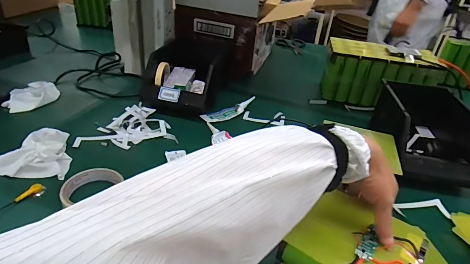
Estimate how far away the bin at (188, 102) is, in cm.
80.5
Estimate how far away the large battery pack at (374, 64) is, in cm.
87.6
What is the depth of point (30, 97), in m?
0.763
